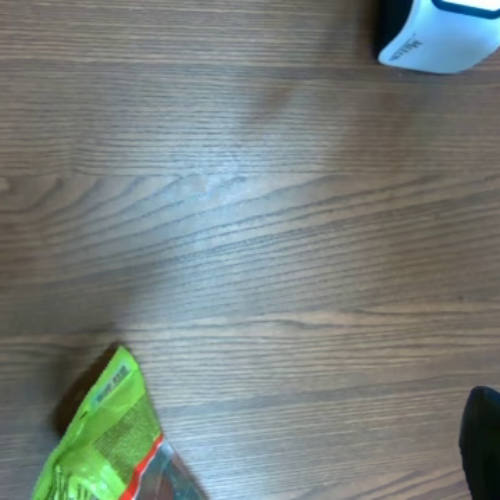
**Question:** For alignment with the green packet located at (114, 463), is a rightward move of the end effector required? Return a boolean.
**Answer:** False

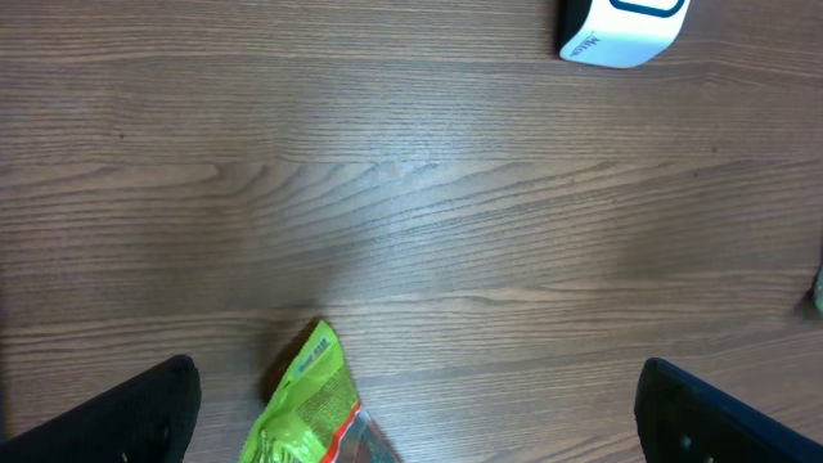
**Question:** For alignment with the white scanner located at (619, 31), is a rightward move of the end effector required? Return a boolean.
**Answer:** True

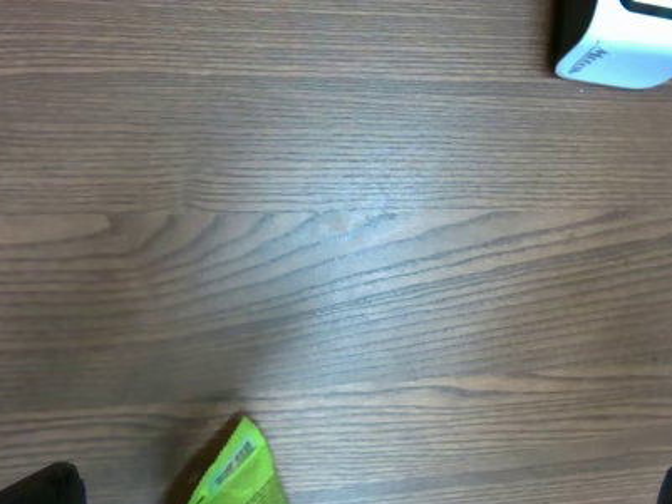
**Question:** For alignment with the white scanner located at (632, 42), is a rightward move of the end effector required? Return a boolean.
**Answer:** True

